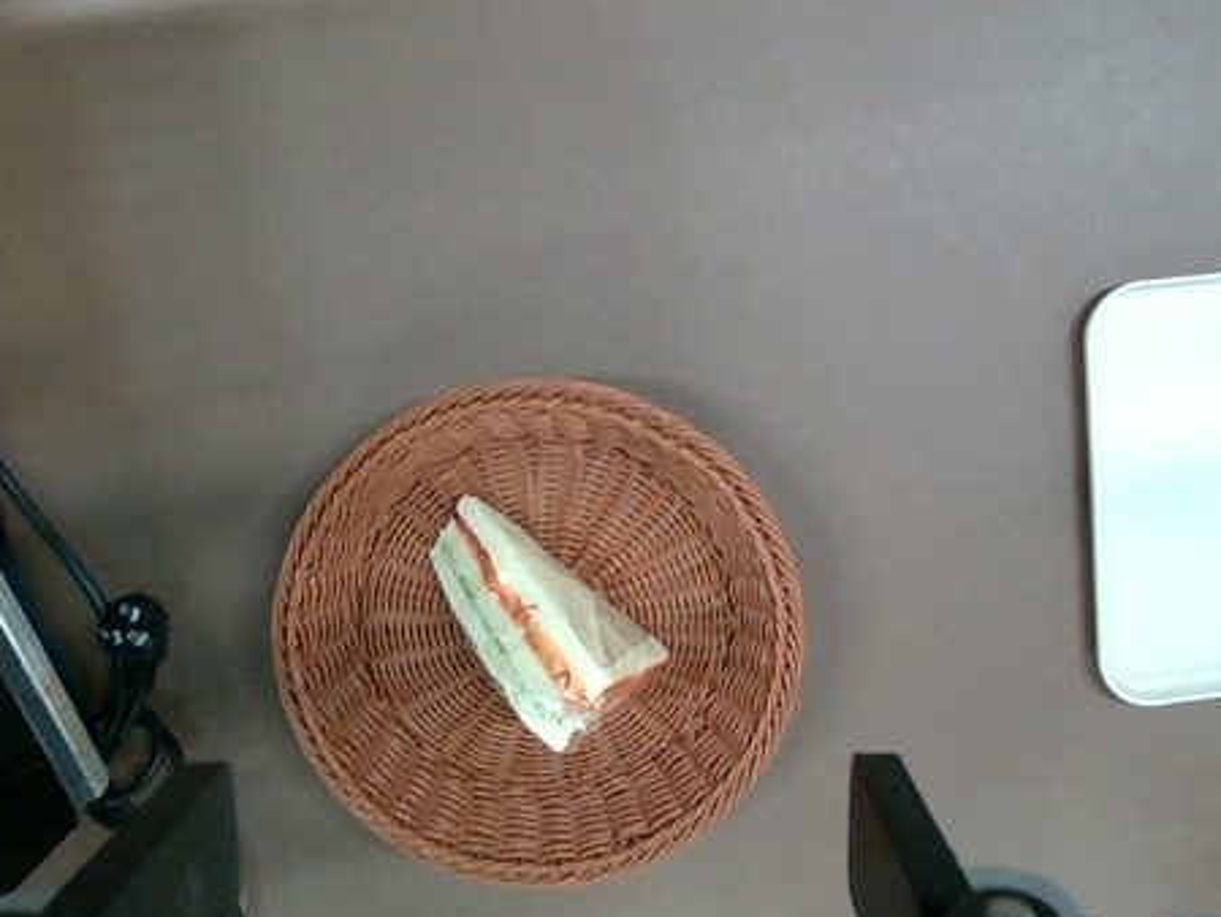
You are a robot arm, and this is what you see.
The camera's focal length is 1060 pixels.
Query: Regardless of apparent size in the photo, which is smaller, the sandwich or the basket at (614,486)?
Result: the sandwich
Query: As the frame is displayed, does the sandwich sit down or up from the basket at (614,486)?
Result: down
